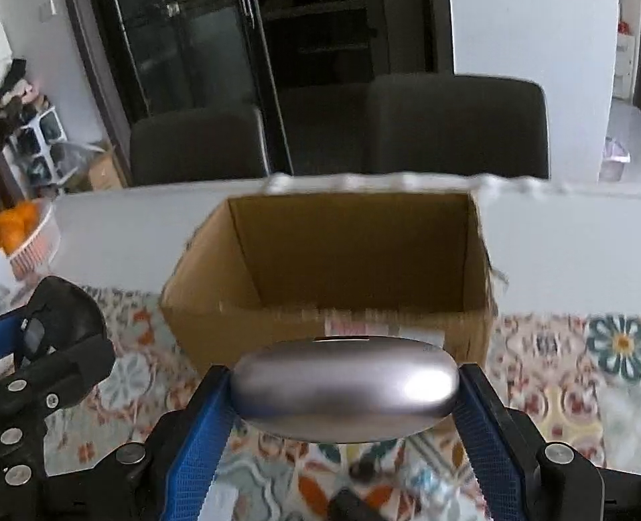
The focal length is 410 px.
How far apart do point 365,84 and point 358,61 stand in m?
0.217

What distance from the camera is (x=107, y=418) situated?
0.396 m

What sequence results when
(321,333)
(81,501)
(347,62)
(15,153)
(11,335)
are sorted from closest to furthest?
(81,501) < (11,335) < (321,333) < (15,153) < (347,62)

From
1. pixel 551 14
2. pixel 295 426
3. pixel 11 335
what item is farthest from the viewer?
pixel 551 14

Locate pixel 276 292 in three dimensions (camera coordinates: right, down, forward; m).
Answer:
(-0.047, 0.035, 0.442)

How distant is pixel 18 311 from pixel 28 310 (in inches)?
0.47

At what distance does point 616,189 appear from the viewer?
551 millimetres

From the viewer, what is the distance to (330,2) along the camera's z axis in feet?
9.337

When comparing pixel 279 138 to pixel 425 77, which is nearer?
pixel 425 77

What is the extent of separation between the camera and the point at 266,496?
0.312 m

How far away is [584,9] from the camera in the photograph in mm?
974

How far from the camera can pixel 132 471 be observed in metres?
0.067

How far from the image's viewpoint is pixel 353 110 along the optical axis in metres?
2.912

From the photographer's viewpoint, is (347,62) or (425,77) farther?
(347,62)

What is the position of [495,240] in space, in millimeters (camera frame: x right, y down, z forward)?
(230, -27, 511)

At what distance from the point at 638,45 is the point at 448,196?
369.7 centimetres

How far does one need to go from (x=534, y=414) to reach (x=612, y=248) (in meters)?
0.289

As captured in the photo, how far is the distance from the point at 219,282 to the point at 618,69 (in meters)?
3.774

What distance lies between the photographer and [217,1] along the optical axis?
54.92 inches

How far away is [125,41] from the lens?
5.064 ft

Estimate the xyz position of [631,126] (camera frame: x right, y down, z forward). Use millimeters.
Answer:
(2298, -1015, 2318)

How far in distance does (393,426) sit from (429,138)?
76.6 centimetres

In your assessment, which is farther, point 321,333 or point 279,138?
point 279,138
